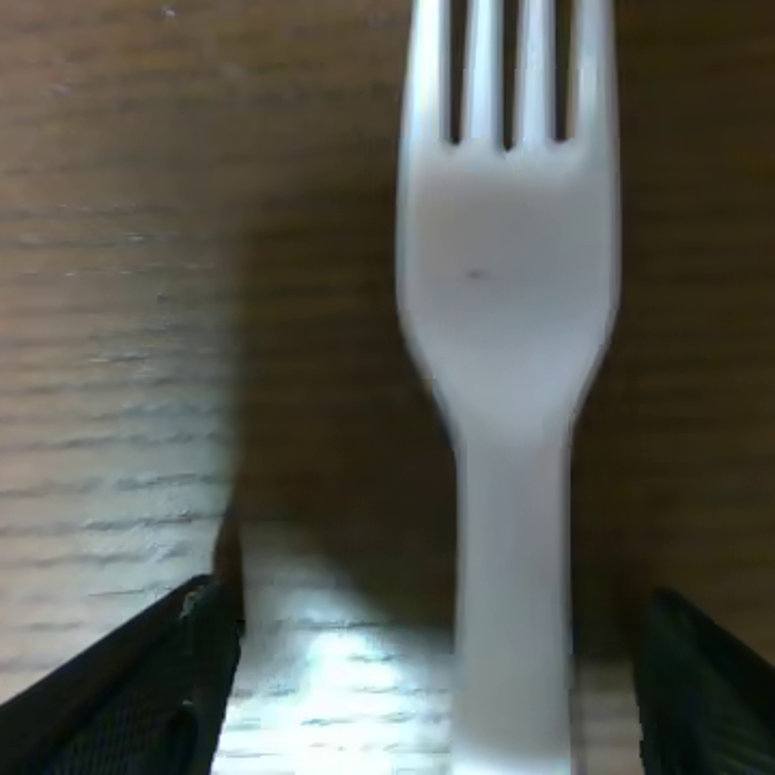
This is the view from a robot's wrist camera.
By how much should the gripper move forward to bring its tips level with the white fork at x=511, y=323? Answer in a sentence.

I'd say 0.3 in.

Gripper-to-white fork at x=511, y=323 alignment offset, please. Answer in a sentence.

Jog 0.4 in to the right and 1.7 in up.

